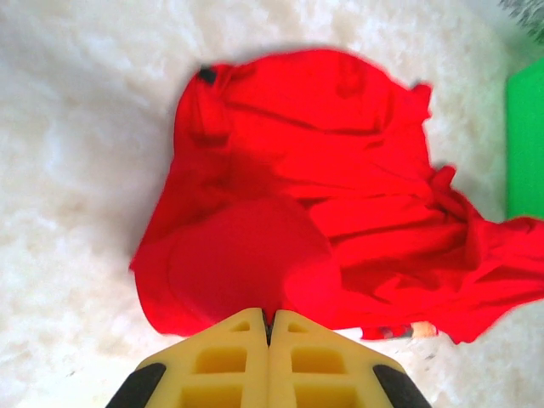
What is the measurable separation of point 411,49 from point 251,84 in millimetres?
291

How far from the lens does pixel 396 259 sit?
38.2cm

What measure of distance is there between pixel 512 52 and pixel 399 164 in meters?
0.448

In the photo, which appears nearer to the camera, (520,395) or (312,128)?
(312,128)

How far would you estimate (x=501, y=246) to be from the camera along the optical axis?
39.1 cm

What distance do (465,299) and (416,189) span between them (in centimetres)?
14.2

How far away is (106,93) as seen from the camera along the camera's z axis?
10.73 inches

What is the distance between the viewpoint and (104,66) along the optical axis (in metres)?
0.274

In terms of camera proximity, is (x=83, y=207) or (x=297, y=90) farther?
(x=297, y=90)

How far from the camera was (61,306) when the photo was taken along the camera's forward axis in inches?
9.52

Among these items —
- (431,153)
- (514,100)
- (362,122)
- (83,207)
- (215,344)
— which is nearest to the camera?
(215,344)

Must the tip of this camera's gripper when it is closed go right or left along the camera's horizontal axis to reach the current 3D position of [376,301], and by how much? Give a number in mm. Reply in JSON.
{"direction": "right", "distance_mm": 111}

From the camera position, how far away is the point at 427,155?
1.469 feet

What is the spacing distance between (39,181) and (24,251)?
5.1 cm

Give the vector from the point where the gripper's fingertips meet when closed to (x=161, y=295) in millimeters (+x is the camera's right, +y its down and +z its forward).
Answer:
(-72, 26, 135)

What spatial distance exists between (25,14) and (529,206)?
26.32 inches

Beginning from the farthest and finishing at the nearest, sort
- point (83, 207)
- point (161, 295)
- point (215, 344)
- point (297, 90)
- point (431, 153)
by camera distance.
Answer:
point (431, 153), point (297, 90), point (83, 207), point (161, 295), point (215, 344)

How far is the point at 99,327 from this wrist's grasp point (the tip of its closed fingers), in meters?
0.212

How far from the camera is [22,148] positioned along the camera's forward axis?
0.241 m

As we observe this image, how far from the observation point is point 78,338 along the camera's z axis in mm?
245

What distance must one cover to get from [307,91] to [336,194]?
4.51 inches

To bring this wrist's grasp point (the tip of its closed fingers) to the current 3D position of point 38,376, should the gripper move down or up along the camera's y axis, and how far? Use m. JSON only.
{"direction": "down", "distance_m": 0.084}

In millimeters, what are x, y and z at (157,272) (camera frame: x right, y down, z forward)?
(-75, 45, 230)

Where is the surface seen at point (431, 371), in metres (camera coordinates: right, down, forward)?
(0.213, 0.212, 0.427)

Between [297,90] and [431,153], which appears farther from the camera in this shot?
[431,153]

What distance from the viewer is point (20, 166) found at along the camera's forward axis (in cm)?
23.9

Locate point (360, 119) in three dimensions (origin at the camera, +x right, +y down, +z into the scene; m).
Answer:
(0.110, -0.102, 0.390)
